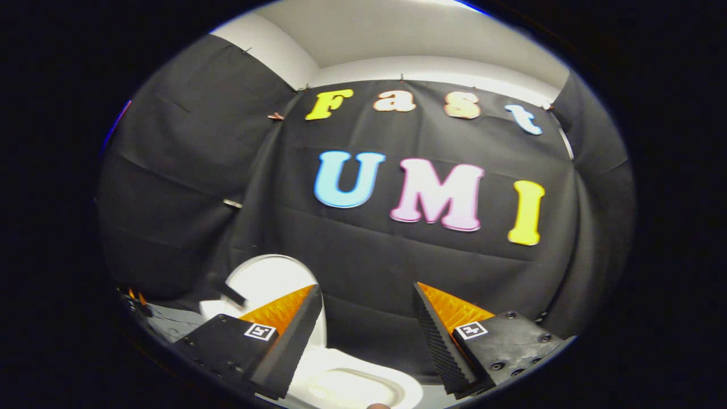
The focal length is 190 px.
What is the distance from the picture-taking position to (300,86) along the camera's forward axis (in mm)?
1205

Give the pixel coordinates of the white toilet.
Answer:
[351, 386]

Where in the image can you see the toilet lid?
[267, 282]

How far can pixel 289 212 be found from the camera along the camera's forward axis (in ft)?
2.877

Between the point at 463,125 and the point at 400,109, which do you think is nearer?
the point at 463,125

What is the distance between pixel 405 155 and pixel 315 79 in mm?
1319

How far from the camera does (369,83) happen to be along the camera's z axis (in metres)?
1.029

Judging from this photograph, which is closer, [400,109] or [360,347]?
[360,347]

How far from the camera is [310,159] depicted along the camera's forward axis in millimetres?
932

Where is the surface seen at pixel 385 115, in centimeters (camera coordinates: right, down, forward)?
(9.8, -61.2, 89.4)

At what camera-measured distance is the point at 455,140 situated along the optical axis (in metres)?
0.752

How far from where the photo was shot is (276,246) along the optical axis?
0.850m

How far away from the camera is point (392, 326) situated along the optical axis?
61.4 centimetres

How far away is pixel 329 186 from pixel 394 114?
22.57 inches

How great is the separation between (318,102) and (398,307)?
1.489 m

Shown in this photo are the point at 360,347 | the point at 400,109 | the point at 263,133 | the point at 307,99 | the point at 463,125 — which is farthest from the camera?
the point at 307,99

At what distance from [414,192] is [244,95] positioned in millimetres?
1261

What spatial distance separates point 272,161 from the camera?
3.327ft

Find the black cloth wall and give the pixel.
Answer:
[188, 187]

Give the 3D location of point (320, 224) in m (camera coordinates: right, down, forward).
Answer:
(-0.213, 0.062, 0.813)
